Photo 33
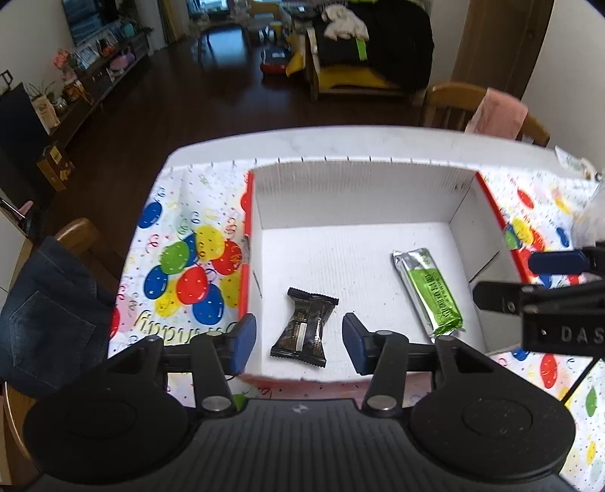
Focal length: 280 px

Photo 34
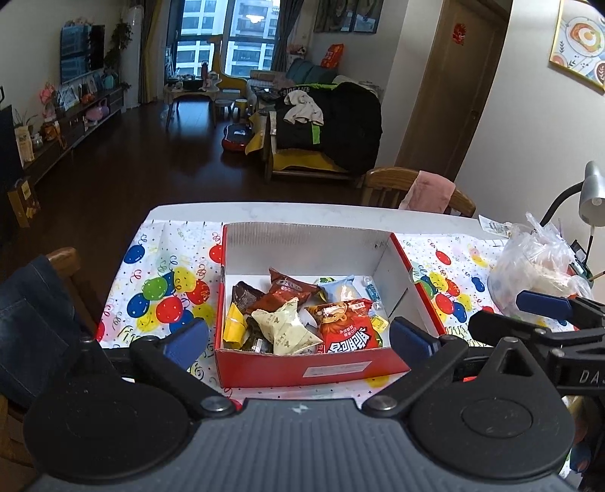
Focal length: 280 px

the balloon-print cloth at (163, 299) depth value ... 40.9 cm
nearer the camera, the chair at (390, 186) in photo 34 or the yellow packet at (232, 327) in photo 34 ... the yellow packet
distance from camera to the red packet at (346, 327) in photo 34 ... 36.8 cm
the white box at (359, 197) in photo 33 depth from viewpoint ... 33.3 cm
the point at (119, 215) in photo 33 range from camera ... 134.6 cm
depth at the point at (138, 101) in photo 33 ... 208.8 cm
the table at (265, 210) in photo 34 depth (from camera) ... 63.4 cm
